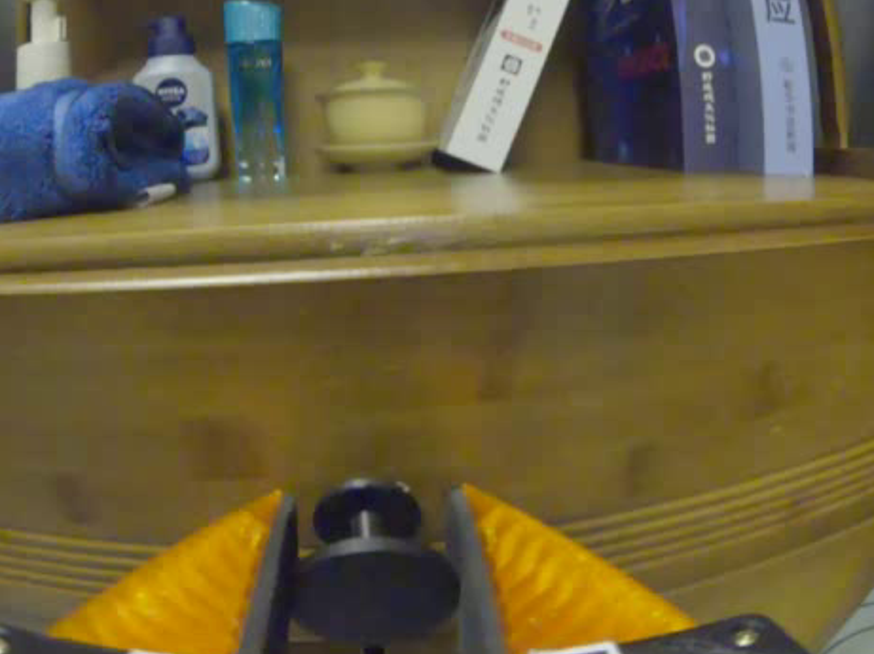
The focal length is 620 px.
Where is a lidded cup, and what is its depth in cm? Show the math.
Position in the image: (378, 110)
Edge pixels: (325, 119), (427, 111)
Size in the image = sqrt((427 - 325)**2 + (119 - 111)**2) = 102 px
Physical size ~ 6.8 cm
Depth = focal length * physical size / size in the image = 620 * 6.8 / 102 = 41.3 cm
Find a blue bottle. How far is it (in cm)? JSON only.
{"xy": [254, 88], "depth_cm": 40.9}
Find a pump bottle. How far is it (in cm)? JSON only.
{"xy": [44, 35], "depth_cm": 38.1}
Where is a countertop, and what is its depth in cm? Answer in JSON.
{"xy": [588, 207], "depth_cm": 16.3}
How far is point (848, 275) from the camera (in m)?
0.15
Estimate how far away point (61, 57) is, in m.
0.39
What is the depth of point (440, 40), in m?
0.48
